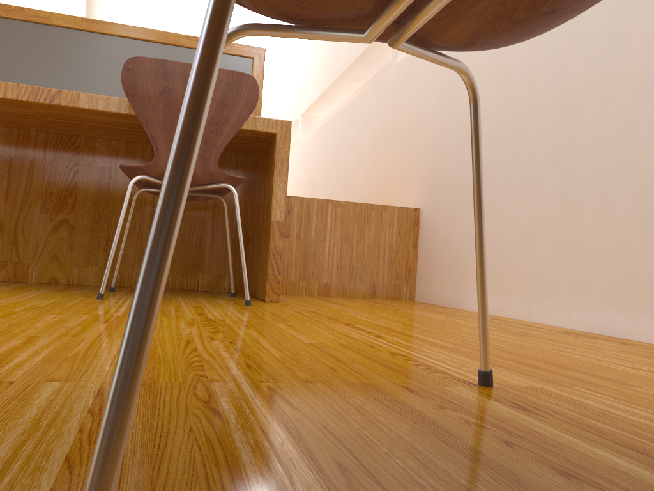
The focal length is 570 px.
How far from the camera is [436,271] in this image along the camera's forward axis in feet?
7.74

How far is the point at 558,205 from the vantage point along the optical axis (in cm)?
166

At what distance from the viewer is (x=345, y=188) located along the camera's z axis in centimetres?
366

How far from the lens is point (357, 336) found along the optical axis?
1086 millimetres

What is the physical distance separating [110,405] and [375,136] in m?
3.06

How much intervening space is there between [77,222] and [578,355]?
1.79 metres

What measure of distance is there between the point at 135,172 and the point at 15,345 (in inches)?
39.0

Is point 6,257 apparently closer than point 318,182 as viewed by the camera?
Yes

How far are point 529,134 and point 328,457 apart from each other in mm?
1641

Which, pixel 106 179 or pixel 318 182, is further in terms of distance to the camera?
pixel 318 182

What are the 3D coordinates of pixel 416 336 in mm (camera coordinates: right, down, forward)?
(181, 185, 1148)

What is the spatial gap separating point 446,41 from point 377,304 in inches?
63.3

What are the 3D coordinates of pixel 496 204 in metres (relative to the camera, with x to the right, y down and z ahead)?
(0.59, -0.14, 1.97)

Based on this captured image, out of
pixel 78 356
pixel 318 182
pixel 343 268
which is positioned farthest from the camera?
pixel 318 182

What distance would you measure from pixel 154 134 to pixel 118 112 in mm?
208

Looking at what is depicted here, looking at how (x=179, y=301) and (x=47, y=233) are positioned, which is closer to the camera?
(x=179, y=301)

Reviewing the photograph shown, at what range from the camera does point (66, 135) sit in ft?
6.93

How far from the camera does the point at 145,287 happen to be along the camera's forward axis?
240mm

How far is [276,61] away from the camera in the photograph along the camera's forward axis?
286 inches

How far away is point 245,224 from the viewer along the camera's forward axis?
7.52 feet

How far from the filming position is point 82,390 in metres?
0.53

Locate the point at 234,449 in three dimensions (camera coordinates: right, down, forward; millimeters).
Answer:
(-65, 142, 394)

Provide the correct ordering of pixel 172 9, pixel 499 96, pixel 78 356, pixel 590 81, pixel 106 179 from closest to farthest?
pixel 78 356 < pixel 590 81 < pixel 499 96 < pixel 106 179 < pixel 172 9
